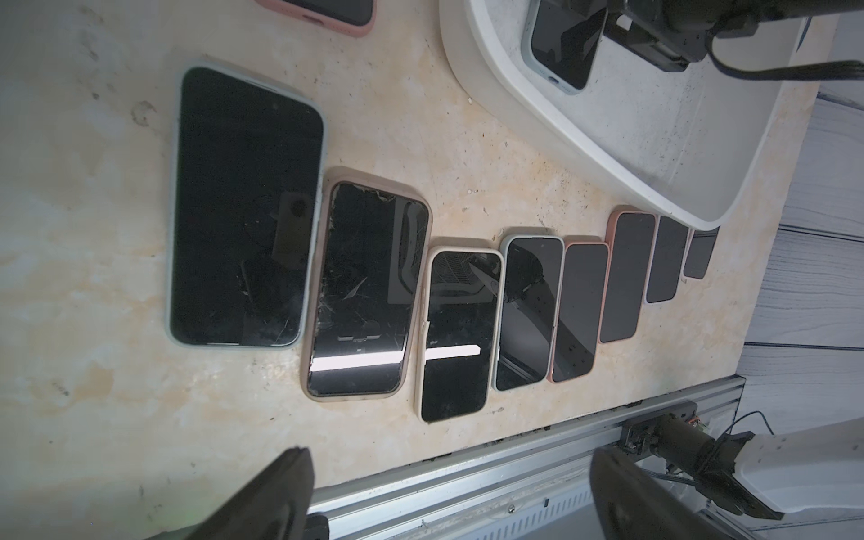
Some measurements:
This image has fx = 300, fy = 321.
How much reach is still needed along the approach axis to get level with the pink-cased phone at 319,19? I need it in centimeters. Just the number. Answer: 16.6
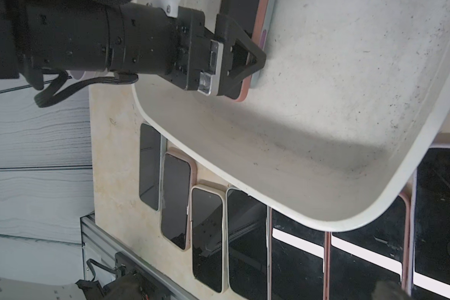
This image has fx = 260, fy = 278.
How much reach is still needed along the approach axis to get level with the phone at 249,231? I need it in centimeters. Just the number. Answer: 20.0
